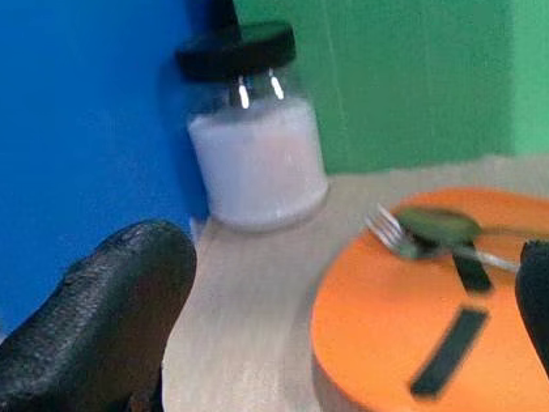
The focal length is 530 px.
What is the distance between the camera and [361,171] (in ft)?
1.716

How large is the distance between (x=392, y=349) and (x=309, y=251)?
136mm

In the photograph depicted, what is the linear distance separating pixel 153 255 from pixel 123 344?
0.018 meters

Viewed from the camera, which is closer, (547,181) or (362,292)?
(362,292)

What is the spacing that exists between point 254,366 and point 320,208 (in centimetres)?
19.4

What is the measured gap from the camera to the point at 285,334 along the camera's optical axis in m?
0.333

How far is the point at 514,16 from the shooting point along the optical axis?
0.437m

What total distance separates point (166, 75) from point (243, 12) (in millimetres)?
94

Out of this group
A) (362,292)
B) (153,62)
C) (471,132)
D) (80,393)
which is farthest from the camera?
(471,132)

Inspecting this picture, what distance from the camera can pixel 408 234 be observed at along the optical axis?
0.387 meters

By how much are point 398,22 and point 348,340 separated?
284mm

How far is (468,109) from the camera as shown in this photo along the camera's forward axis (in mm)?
479

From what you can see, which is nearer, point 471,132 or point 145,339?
point 145,339

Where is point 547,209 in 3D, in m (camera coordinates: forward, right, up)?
(0.377, 0.199, -0.003)

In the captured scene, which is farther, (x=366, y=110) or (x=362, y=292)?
(x=366, y=110)

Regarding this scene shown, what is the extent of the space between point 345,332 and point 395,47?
10.61 inches

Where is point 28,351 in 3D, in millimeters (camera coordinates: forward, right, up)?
(64, -29, -17)

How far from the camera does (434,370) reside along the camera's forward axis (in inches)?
10.88

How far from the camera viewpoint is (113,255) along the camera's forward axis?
8.2 centimetres

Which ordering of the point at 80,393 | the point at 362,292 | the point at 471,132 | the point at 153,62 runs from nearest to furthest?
the point at 80,393 < the point at 362,292 < the point at 153,62 < the point at 471,132

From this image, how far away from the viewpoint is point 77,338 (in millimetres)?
66

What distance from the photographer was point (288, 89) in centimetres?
43.1

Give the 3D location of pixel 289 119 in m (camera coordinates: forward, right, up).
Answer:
(0.429, 0.012, 0.069)
